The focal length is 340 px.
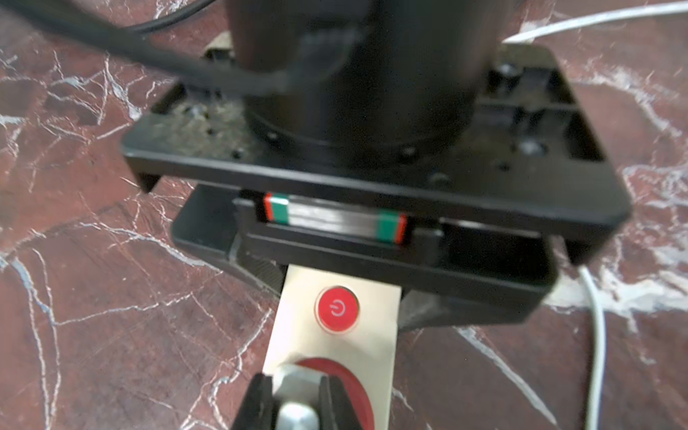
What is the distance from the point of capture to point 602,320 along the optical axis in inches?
6.58

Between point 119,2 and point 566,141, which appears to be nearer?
point 566,141

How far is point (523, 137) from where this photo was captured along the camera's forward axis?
0.255ft

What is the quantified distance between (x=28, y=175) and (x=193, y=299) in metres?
0.139

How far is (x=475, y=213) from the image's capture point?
0.213ft

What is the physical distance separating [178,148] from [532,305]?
0.269 feet

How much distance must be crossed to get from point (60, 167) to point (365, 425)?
0.709 feet

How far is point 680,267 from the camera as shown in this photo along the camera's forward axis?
180 mm

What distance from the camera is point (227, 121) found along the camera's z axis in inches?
2.99

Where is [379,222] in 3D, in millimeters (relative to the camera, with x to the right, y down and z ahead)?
(7, 1, 71)

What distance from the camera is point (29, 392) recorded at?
138 mm

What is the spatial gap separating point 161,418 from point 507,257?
14.6 cm

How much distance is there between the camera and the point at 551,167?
0.069 meters

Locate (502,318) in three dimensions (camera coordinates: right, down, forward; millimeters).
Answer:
(36, 22, 87)

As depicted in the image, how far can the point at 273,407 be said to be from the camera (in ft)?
0.260

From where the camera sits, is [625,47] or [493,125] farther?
[625,47]

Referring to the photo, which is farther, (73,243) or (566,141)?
(73,243)
